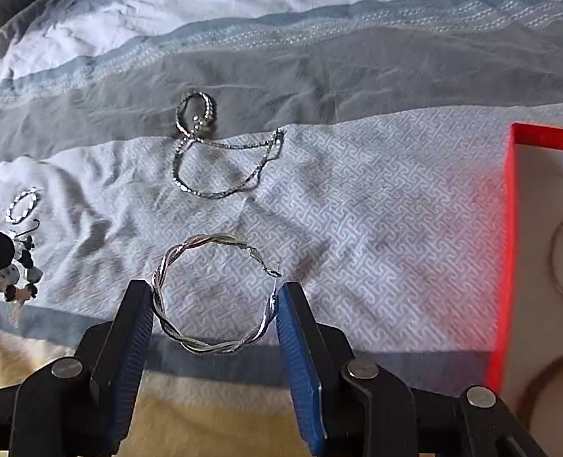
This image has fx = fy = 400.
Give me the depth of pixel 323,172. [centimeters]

27.3 cm.

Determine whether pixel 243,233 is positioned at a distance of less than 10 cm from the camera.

No.

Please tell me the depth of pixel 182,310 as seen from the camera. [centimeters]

22.6 cm.

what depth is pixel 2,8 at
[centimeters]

140.4 cm.

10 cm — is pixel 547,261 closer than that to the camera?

No.

